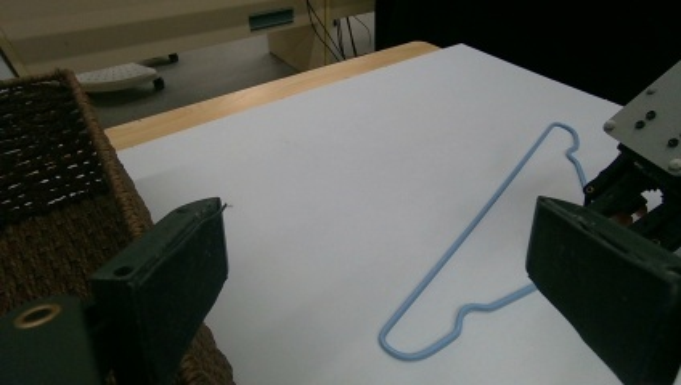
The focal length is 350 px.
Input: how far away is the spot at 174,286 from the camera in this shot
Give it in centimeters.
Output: Roughly 7.0 centimeters.
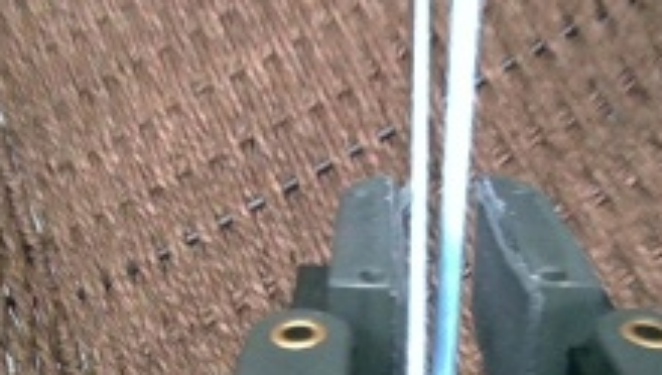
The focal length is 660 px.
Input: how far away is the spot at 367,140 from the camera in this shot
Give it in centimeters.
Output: Roughly 22.0 centimeters.
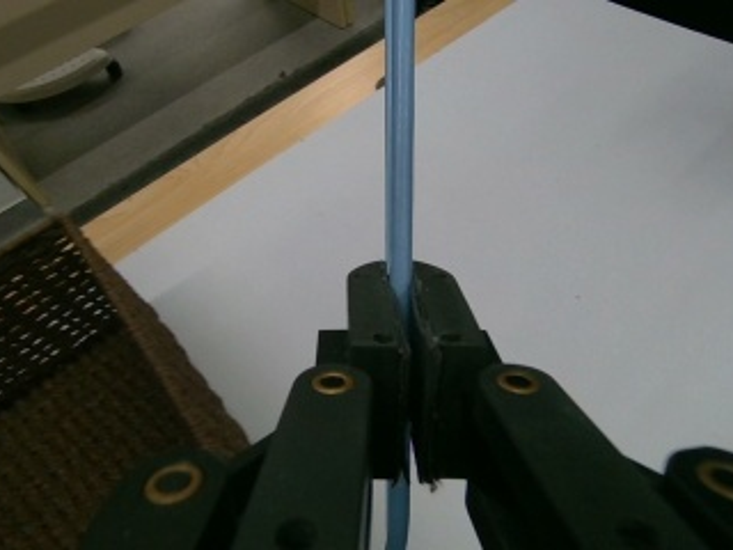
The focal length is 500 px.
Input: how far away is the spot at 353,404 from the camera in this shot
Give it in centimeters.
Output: Roughly 6.5 centimeters.
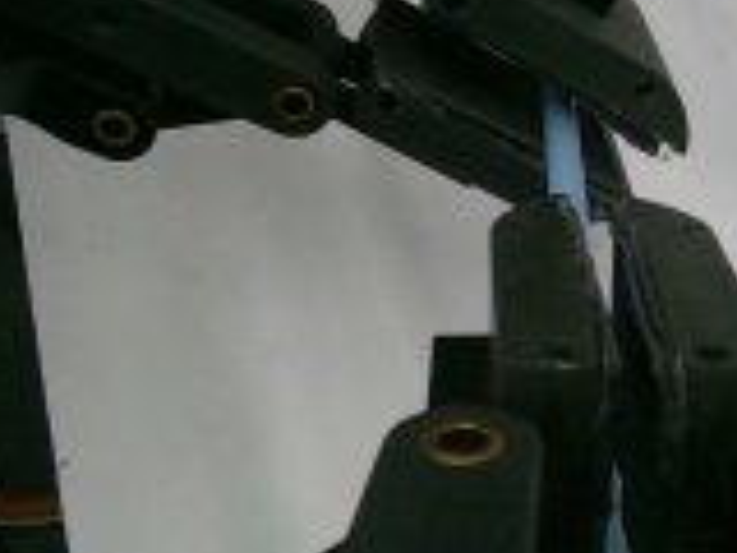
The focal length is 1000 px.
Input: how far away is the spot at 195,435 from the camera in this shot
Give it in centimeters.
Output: Roughly 18.5 centimeters.
